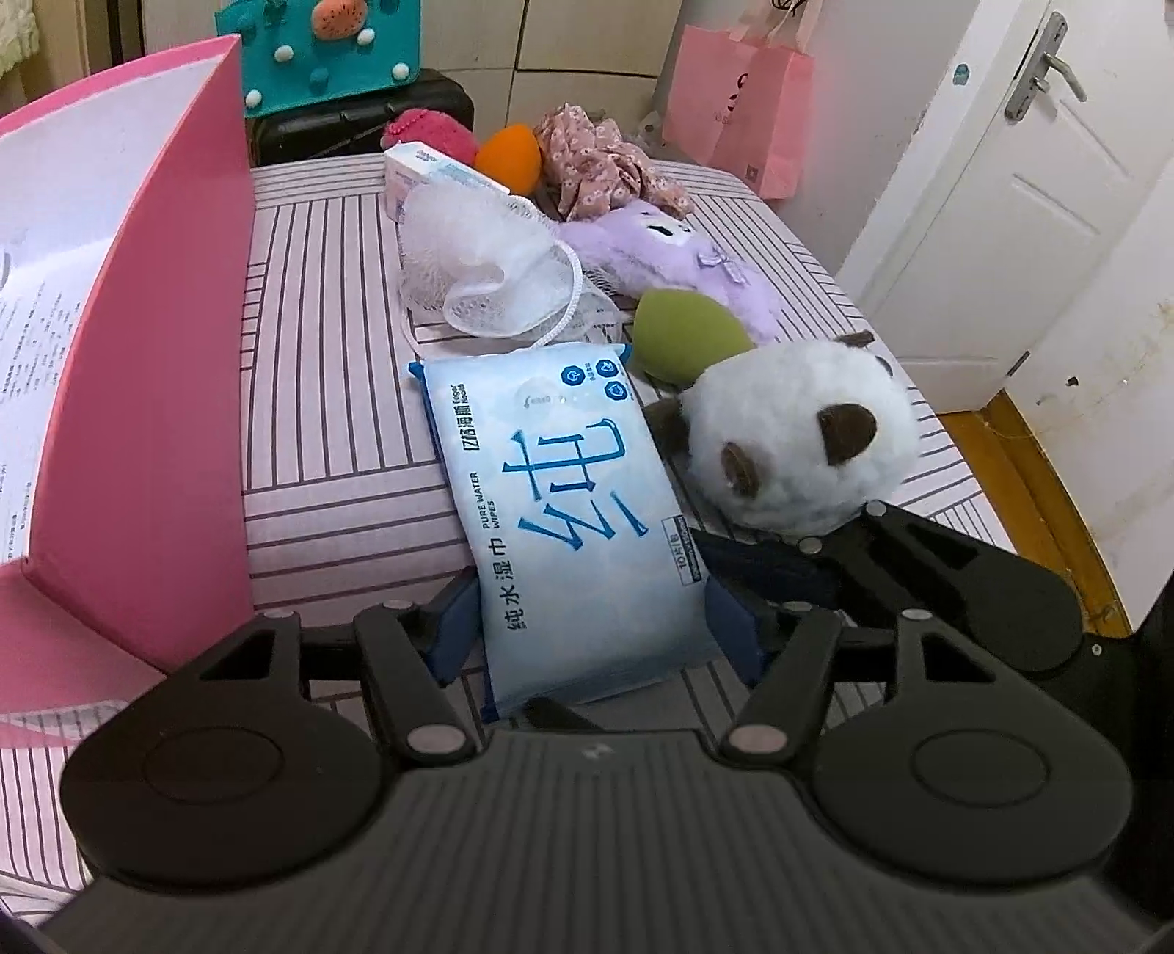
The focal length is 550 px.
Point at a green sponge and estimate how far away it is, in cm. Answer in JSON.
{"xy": [682, 332], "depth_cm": 20.6}
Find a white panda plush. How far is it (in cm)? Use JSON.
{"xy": [792, 435], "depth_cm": 15.1}
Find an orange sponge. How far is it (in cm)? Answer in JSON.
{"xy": [511, 157], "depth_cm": 26.0}
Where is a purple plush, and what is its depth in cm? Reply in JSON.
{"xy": [642, 249], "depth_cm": 22.3}
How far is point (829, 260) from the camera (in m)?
0.75
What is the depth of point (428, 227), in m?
0.19
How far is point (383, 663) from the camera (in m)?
0.07
